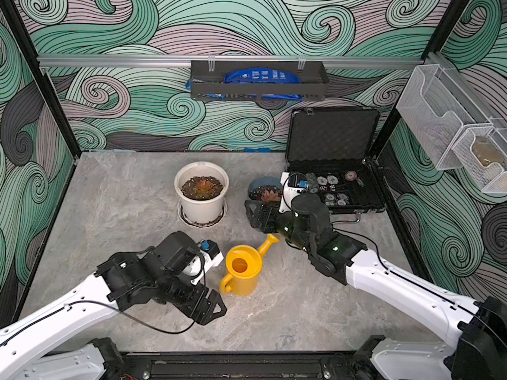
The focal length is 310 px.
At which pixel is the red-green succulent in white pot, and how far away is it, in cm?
(198, 188), 97.9 cm
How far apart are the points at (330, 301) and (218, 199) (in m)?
0.420
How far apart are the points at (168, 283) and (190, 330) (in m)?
0.318
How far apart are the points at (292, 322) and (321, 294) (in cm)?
11.8
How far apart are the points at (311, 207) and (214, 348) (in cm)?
45.8
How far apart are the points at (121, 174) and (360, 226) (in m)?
0.851
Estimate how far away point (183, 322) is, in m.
0.831
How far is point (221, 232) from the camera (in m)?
1.008
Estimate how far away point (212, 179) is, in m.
1.026
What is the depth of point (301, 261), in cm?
94.3
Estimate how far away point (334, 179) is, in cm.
113.6
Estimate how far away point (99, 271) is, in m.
0.494
